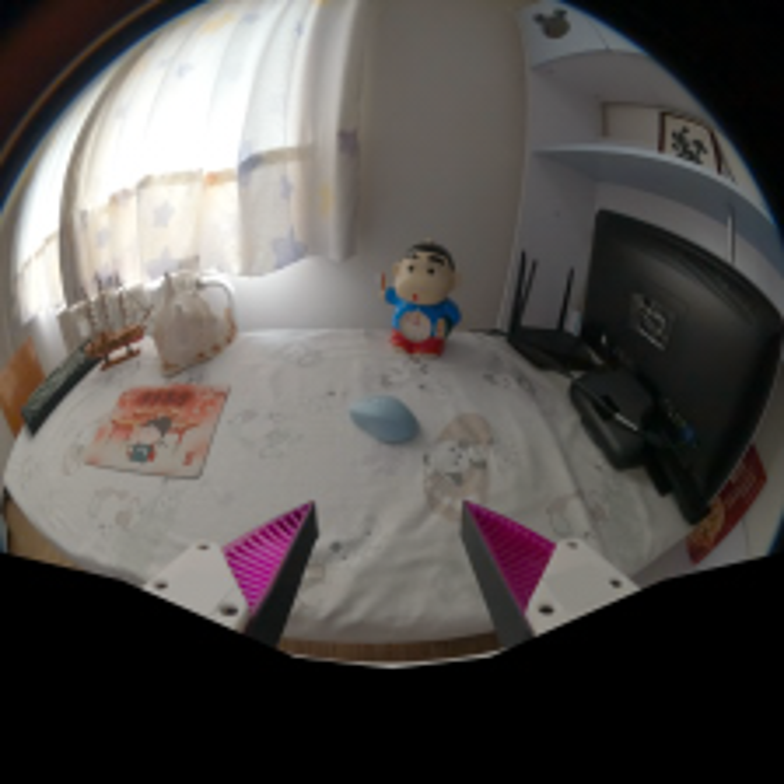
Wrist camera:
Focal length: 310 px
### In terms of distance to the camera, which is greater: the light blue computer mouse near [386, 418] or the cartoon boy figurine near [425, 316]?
The cartoon boy figurine.

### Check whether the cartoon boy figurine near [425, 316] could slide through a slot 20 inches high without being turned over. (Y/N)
Y.

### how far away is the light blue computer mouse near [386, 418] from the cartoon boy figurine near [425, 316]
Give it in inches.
9.3 inches.

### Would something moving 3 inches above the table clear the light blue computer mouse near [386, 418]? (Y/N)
Y.

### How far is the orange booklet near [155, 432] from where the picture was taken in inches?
14.4 inches.

